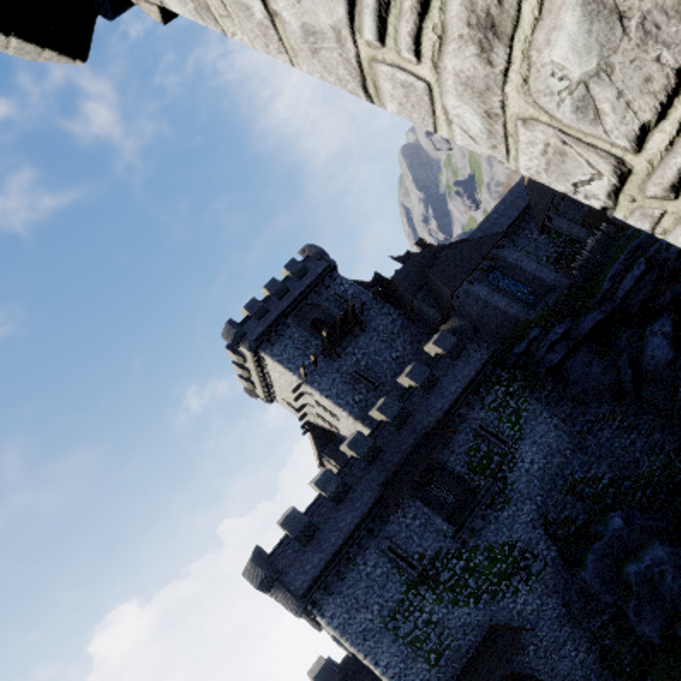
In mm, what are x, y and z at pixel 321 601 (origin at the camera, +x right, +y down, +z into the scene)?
(-1073, 14257, 28992)

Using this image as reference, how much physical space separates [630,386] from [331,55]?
36.1 meters

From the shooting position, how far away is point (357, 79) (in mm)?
2335

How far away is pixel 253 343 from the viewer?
43.4 metres

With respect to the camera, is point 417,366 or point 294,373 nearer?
point 417,366

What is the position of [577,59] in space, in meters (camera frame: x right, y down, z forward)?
(0.65, -0.77, 1.60)

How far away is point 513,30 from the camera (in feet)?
5.44

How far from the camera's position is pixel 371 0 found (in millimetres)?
1889

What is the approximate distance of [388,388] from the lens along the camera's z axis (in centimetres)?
4166

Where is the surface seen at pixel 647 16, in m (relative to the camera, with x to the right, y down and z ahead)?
(0.74, -0.78, 1.43)

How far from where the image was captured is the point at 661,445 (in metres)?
32.3

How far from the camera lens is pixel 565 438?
110 ft

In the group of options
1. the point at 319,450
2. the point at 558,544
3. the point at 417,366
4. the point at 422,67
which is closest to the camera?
the point at 422,67

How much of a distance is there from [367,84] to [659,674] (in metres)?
30.8

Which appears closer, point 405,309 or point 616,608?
point 616,608

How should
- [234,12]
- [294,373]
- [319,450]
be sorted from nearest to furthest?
[234,12], [294,373], [319,450]

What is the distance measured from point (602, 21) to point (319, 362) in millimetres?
41628

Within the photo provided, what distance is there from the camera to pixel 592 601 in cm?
2814

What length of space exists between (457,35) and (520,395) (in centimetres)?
3528

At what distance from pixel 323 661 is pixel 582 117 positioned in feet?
116

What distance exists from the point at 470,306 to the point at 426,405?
8705mm

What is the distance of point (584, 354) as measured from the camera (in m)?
35.1
